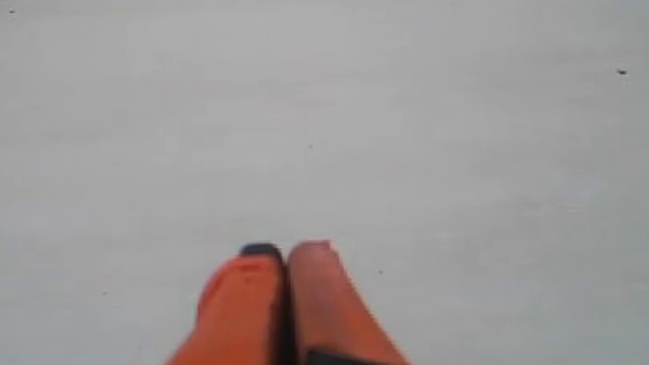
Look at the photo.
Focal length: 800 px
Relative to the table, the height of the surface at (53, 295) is 0.0 centimetres.
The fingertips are 18.1 centimetres off the table.
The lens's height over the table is 26.9 centimetres.
